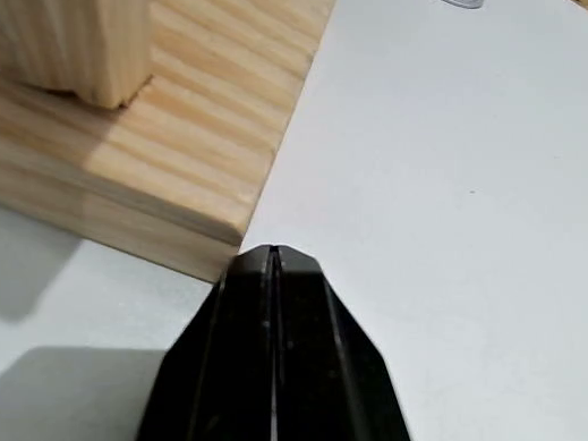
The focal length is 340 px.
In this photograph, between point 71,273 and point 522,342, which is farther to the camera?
point 522,342

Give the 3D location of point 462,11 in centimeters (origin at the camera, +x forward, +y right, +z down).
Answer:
(25.8, 11.9, -14.8)

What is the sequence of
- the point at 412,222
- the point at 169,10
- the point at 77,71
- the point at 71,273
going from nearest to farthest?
the point at 77,71 < the point at 71,273 < the point at 169,10 < the point at 412,222

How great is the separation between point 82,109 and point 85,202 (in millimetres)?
23

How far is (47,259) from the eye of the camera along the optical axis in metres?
0.10

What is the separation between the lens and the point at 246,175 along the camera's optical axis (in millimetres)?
91

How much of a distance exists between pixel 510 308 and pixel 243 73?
0.425ft

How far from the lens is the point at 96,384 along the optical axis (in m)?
0.09

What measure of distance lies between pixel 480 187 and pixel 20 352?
184 mm

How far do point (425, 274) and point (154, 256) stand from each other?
97mm

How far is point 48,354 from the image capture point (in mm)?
86

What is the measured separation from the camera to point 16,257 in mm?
95

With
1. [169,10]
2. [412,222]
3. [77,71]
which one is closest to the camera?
[77,71]

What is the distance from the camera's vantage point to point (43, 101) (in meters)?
0.08

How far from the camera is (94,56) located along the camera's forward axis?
0.234 feet

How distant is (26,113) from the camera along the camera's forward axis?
7.9 cm

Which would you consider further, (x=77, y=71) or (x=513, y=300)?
(x=513, y=300)

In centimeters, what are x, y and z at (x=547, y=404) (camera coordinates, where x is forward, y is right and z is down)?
(11.9, 8.5, 6.2)

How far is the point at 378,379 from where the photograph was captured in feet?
0.20

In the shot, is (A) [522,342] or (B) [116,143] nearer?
(B) [116,143]

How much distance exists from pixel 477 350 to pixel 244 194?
0.10m

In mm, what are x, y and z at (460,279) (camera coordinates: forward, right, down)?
(135, 64, 23)

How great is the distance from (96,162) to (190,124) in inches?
1.05
